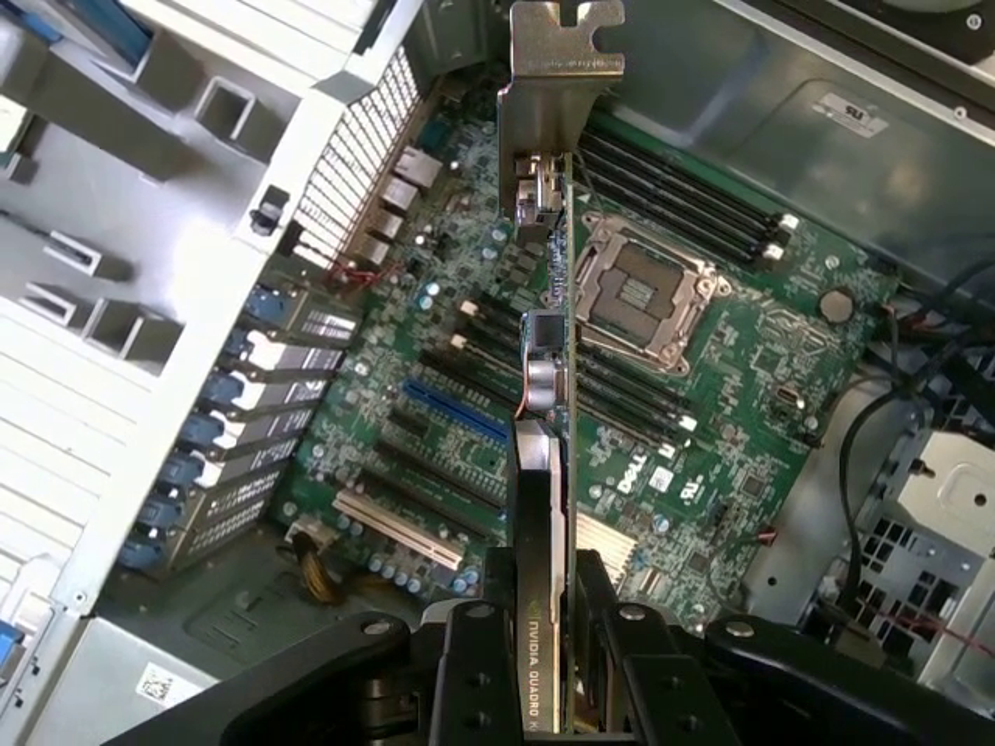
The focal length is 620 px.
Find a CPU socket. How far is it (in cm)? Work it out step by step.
Position in the image: (644, 291)
Opposite edges: (608, 347), (664, 239)
Size in the image = sqrt((664 - 608)^2 + (347 - 239)^2) = 122 px
Actual size: about 7.5 cm
Distance = focal length * actual size / size in the image = 620 * 7.5 / 122 = 38.1 cm
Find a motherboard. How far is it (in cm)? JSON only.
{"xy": [731, 311], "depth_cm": 37.8}
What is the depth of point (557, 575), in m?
0.15
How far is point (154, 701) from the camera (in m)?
0.24
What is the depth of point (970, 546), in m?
0.30
